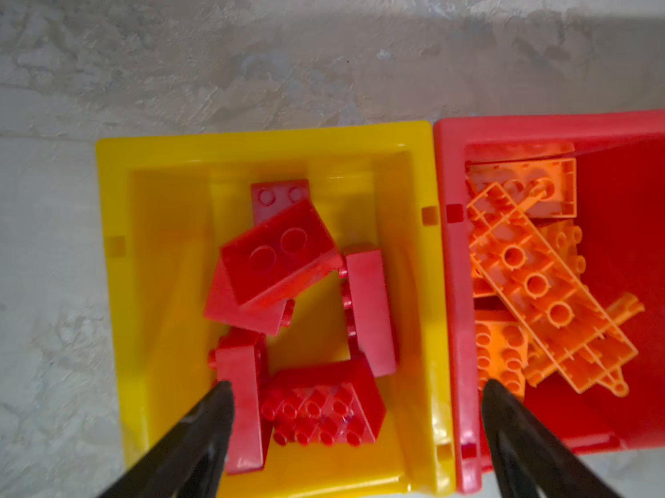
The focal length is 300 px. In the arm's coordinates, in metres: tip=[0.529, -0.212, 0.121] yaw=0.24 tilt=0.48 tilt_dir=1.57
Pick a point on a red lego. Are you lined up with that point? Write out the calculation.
Red lego: at (324, 406)
Where the gripper would land: (335, 309)
Error right in the picture ≈ -0.008 m
Error up in the picture ≈ -0.034 m
Picture right, in the arm's axes = (cos(yaw), sin(yaw)) = (cos(0.24), sin(0.24)) = (0.971, 0.238)
Picture up, in the arm's axes = (-sin(yaw), cos(yaw)) = (-0.238, 0.971)
Move = error right × picture right + error up × picture up = -0.008 × (0.971, 0.238) + (-0.034) × (-0.238, 0.971) = (0.000, -0.035) m
New position = tip + move = (0.529, -0.212) + (0.000, -0.035) = (0.529, -0.247) m
Length of the move = √(0.000² + (-0.035)²) = 0.035 m
Lined up (within 0.02 m)? 0.035 ≥ 0.02, so no
